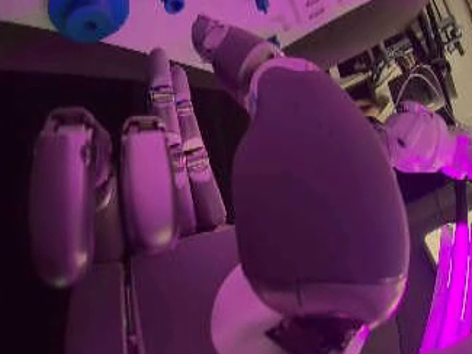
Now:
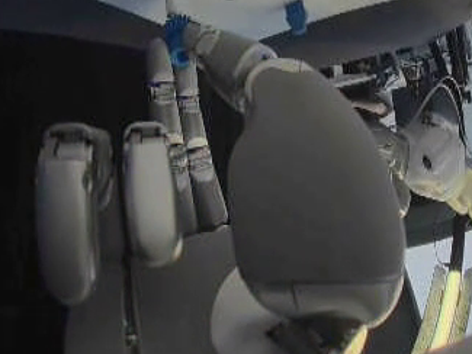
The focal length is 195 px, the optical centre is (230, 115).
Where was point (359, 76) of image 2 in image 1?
[356, 75]
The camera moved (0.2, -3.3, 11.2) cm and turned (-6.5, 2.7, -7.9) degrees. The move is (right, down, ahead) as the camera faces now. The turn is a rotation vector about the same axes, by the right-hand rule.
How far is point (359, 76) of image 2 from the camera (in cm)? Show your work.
In image 1: (356, 75)
Lens distortion: too large to triangulate
Depth by eye ≈ 140.6 cm
